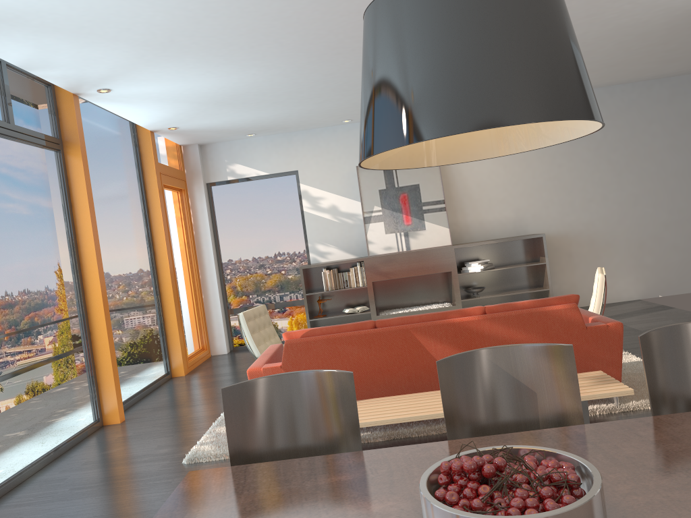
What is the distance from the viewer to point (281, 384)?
2.23m

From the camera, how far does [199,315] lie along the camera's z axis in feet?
28.7

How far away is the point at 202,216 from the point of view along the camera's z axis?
29.2 feet

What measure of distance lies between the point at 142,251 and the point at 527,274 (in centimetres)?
531

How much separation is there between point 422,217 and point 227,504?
7107 mm

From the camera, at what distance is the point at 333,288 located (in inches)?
327

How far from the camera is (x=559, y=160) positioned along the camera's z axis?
876cm

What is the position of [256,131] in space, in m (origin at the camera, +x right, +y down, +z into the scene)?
(-1.28, -1.74, 8.54)

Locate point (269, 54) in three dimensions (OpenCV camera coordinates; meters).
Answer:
(-0.67, -1.76, 5.26)

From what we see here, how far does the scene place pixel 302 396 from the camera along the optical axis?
2219mm

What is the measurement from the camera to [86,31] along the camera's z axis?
4.24m

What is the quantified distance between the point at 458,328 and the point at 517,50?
3.06 metres

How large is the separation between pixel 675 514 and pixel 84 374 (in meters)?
5.24

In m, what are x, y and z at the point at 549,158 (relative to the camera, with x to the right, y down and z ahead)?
(2.99, -1.40, 8.77)

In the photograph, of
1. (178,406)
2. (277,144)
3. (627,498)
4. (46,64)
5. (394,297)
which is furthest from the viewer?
(277,144)

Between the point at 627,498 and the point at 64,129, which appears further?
the point at 64,129

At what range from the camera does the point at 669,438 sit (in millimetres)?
1791

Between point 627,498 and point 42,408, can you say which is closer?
point 627,498

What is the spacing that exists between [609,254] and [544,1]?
27.3 feet

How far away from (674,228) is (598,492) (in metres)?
8.58

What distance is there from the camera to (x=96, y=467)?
14.7 feet

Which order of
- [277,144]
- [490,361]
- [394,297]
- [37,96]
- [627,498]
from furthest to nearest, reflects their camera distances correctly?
[277,144] → [394,297] → [37,96] → [490,361] → [627,498]

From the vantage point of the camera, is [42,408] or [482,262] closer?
[42,408]
